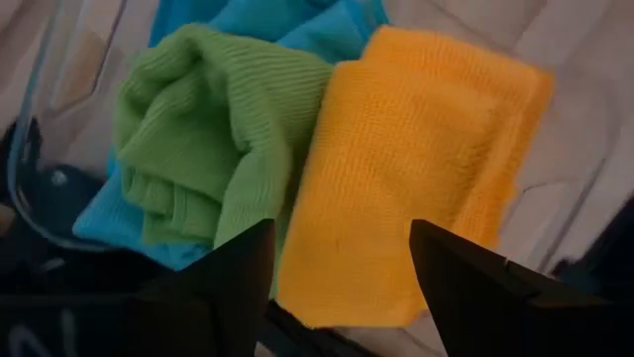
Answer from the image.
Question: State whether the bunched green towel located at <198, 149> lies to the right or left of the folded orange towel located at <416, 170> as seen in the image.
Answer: left

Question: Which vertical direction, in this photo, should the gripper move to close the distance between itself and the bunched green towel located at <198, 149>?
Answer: up

